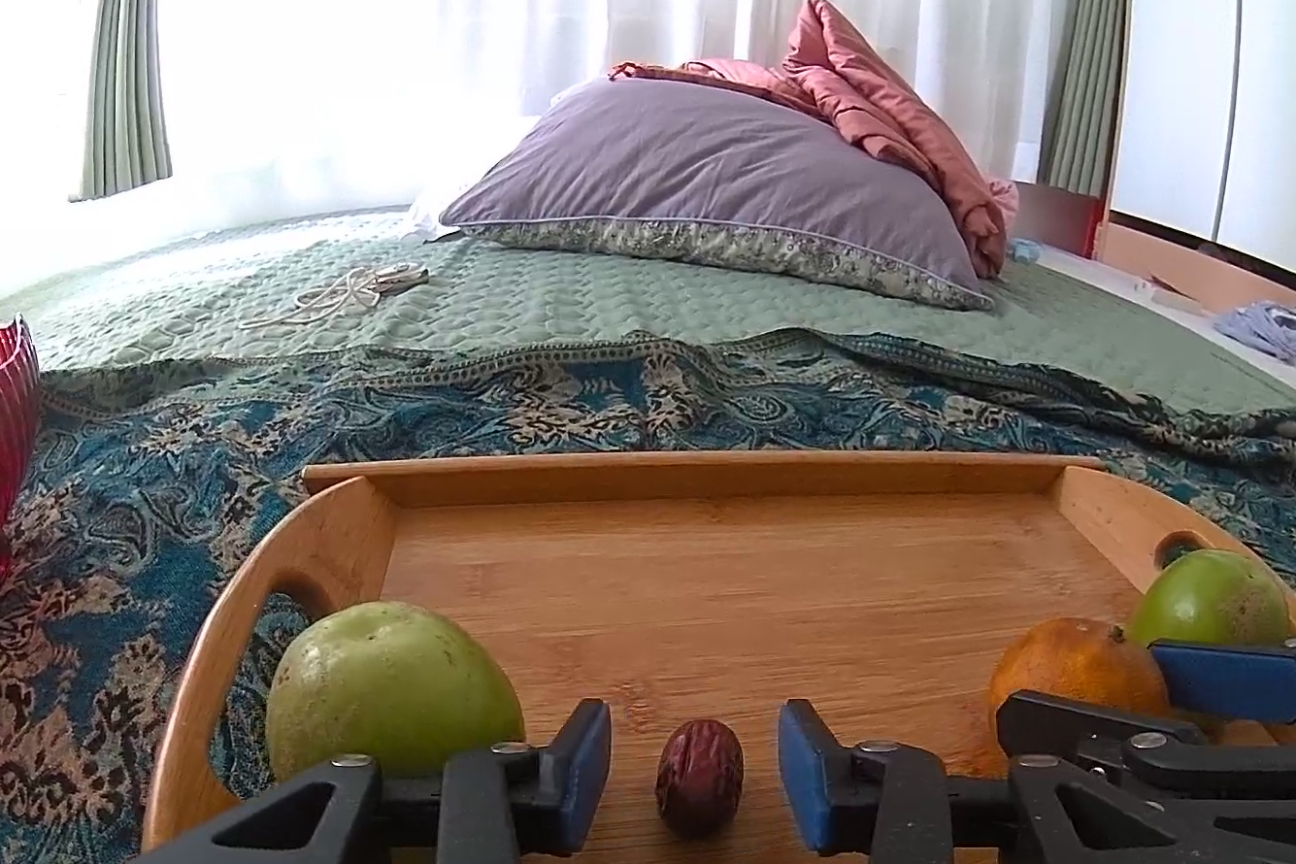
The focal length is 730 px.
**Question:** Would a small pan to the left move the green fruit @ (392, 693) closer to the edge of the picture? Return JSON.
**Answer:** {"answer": "no"}

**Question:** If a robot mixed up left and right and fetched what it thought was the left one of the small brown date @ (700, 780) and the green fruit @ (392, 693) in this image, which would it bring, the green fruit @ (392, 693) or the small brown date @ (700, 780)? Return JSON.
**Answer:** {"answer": "the small brown date"}

